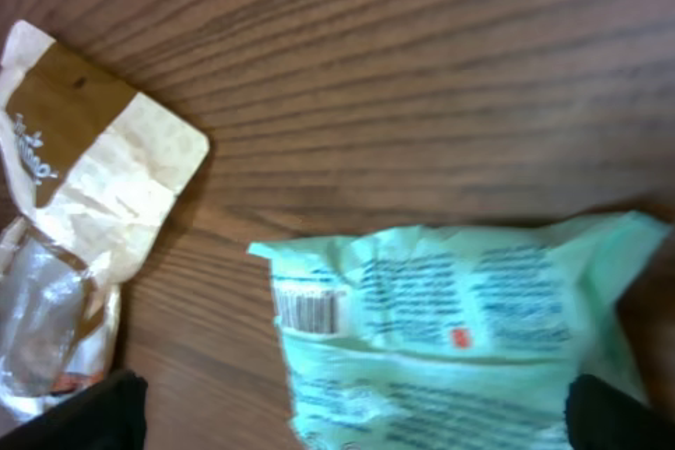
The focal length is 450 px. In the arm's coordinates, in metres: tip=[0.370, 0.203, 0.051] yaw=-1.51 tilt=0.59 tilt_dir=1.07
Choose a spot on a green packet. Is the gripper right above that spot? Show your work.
Green packet: pixel (445, 322)
Where the gripper would land: (431, 342)
Gap right in the image ≈ 0.004 m
Gap up in the image ≈ 0.007 m
Image right, in the arm's axes = (cos(yaw), sin(yaw)) = (cos(-1.51), sin(-1.51)) = (0.061, -0.998)
Image up, in the arm's axes = (-sin(yaw), cos(yaw)) = (0.998, 0.061)
Move = gap right × image right + gap up × image up = 0.004 × (0.061, -0.998) + 0.007 × (0.998, 0.061) = (0.007, -0.004) m
Target = tip + move = (0.370, 0.203) + (0.007, -0.004) = (0.377, 0.199) m
Distance to move = √(0.007² + (-0.004)²) = 0.008 m
Lined up (within 0.02 m)? 0.008 < 0.02, so yes
